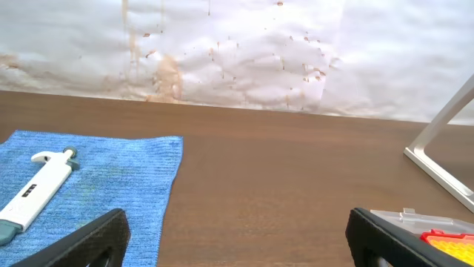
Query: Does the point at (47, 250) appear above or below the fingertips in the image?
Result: Below.
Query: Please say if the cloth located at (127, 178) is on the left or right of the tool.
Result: Left.
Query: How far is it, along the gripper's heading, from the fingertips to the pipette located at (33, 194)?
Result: 138 mm.
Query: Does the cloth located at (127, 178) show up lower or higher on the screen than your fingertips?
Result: Higher.
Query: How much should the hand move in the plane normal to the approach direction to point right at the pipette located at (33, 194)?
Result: Left 248 mm, down 119 mm.
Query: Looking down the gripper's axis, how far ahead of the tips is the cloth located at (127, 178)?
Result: 201 mm.
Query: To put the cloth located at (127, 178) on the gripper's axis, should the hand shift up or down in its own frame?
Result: Down.
